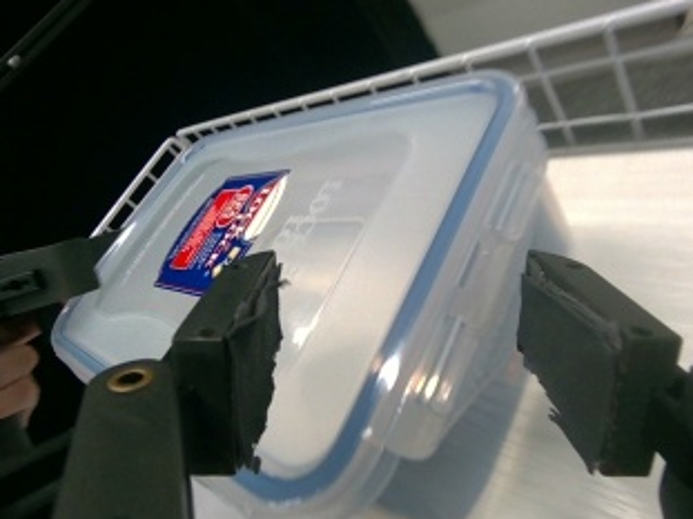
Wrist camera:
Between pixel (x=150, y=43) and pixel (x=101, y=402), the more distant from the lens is pixel (x=150, y=43).
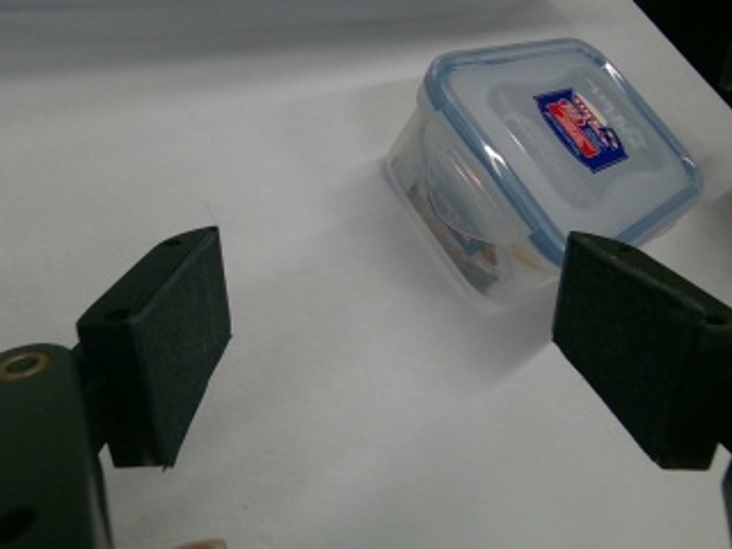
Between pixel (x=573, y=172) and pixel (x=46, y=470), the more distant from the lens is pixel (x=573, y=172).
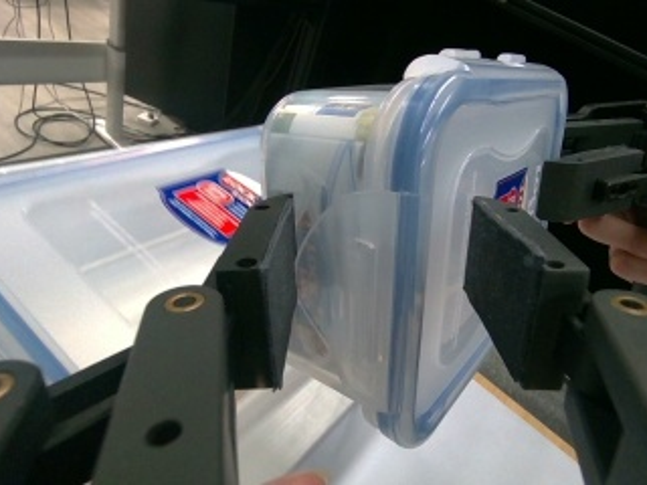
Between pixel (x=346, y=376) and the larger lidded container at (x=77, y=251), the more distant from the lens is the larger lidded container at (x=77, y=251).
